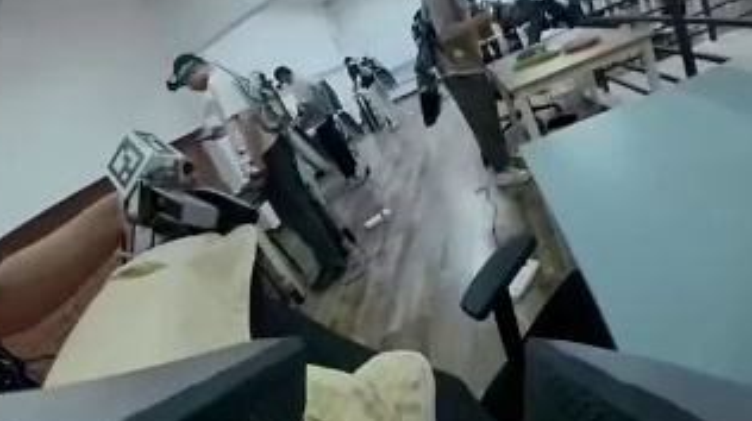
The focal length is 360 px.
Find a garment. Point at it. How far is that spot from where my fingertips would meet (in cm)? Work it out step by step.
Where the fingertips would meet: at (399, 331), depth ≈ 10.7 cm
Garment: at (472, 93), depth ≈ 226.8 cm
Ahead = object depth - fingertip depth = 226.8 - 10.7 = 216.1 cm
Right of the fingertips ≈ 33.2 cm
Down from the fingertips ≈ -49.9 cm
Straight-line distance = sqrt(ahead^2 + right^2 + down^2) = sqrt(216.1^2 + 33.2^2 + (-49.9)^2) = 224.3 cm
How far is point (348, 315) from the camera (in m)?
2.011
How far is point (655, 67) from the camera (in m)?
1.610
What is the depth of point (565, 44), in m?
2.139
